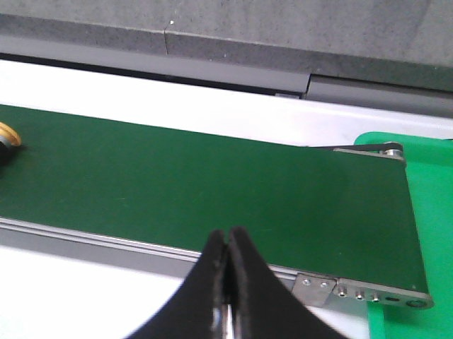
please estimate depth for the green tray seen at (428, 155)
Round it.
Answer: roughly 46 centimetres
What side-to-side motion aligns the claw with the green tray seen at (428, 155)? Round it.
Answer: right: 26 centimetres
